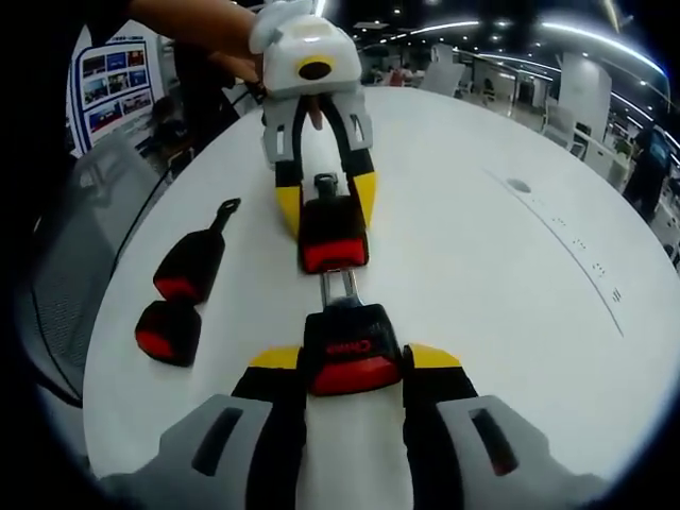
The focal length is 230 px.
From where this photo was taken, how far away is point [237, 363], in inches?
Approximately 4.7 inches.
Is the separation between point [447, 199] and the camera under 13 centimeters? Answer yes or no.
No.
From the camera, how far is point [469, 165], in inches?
Approximately 11.7 inches.
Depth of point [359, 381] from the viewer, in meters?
Approximately 0.094 meters.
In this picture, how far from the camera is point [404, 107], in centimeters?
Approximately 66.0 centimeters.
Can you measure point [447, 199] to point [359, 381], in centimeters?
Approximately 21.0 centimeters.
